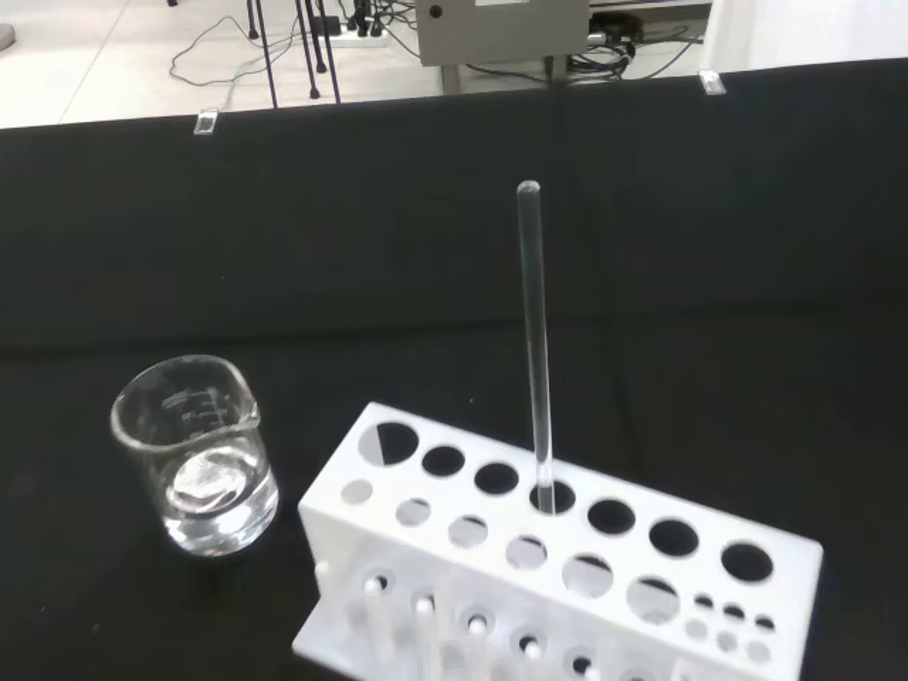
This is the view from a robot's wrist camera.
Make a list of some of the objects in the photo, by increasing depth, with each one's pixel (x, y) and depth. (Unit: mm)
glass stirring rod: [528, 195]; 311 mm
white test tube rack: [434, 558]; 390 mm
clear glass beaker: [189, 424]; 506 mm
black cable: [578, 64]; 2447 mm
white power strip: [348, 39]; 2665 mm

